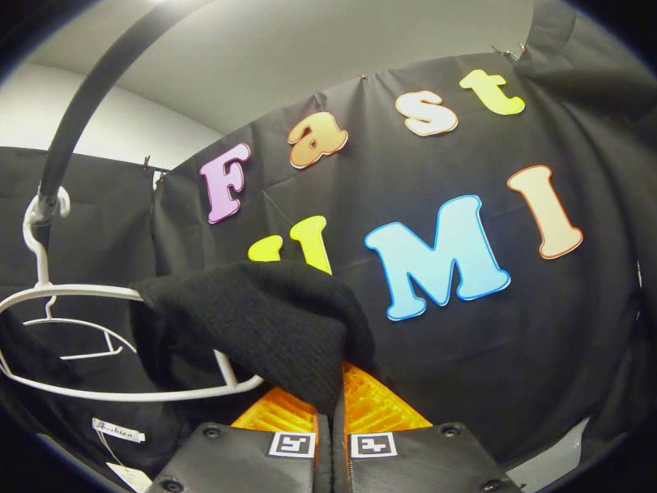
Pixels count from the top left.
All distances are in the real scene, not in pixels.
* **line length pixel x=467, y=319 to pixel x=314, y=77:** 245 cm
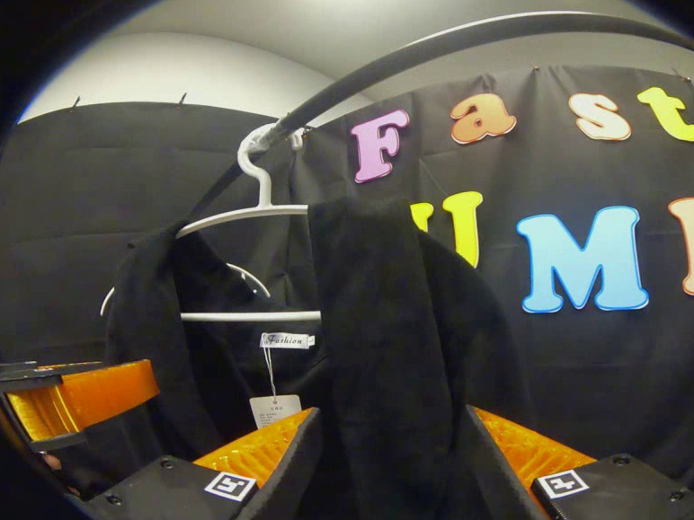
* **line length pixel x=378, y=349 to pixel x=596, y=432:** 76 cm
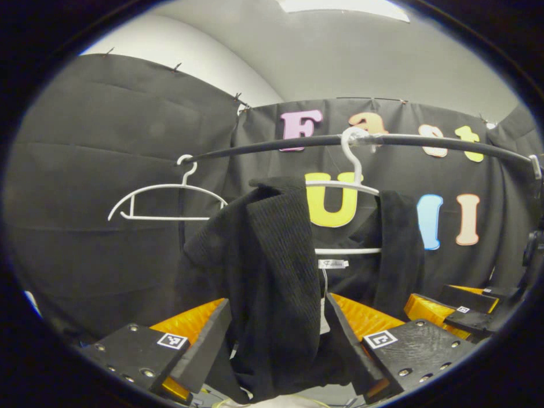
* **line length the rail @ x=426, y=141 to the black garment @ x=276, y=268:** 29 cm
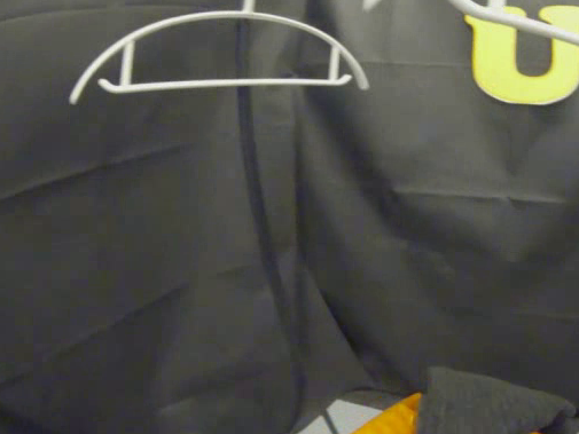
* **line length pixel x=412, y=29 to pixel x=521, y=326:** 102 cm
